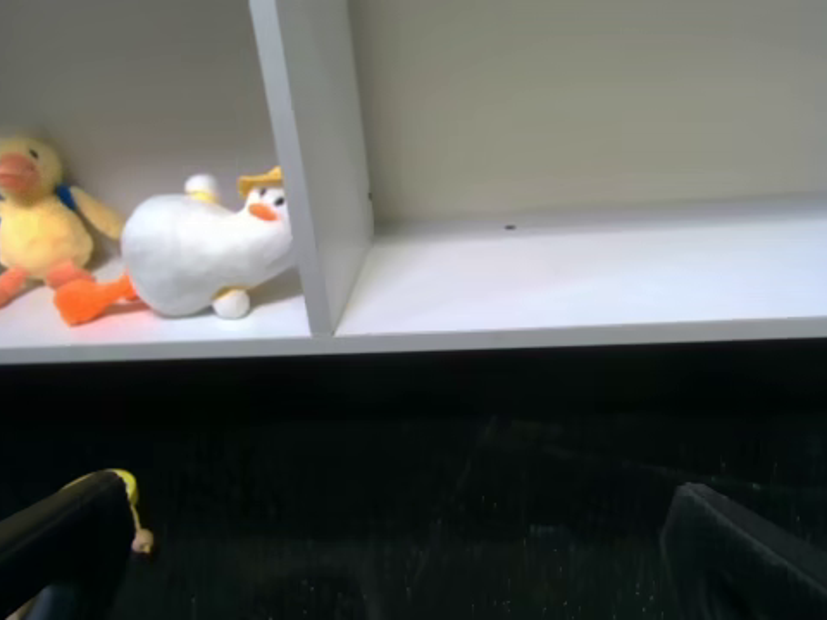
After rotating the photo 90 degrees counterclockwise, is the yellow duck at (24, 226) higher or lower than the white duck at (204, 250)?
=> Lower.
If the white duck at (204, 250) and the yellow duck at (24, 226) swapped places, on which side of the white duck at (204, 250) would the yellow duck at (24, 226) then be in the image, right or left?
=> Right.
